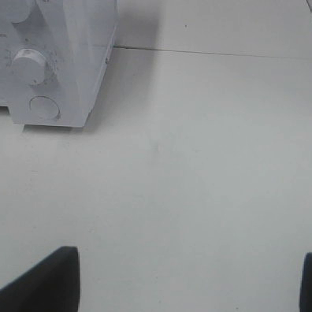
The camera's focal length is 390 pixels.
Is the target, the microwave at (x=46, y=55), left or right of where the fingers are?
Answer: Left
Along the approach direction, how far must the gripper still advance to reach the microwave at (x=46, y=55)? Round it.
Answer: ~36 cm
